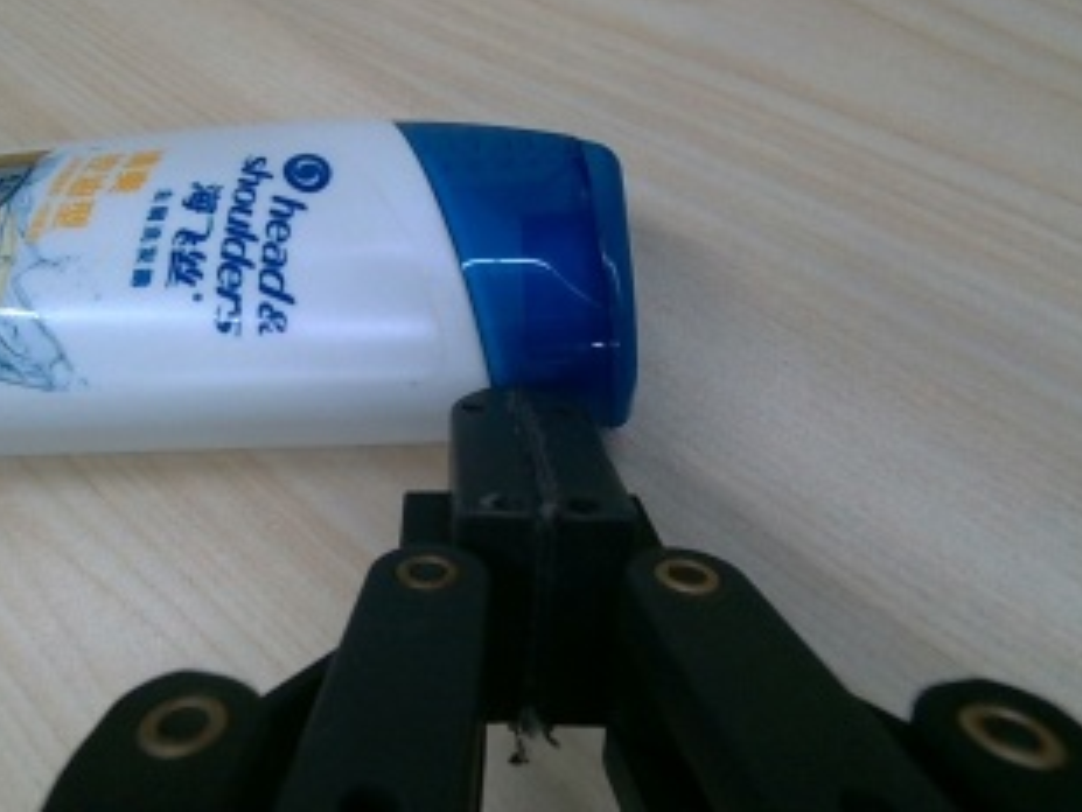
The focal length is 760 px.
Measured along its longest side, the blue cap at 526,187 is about 4.9 centimeters.
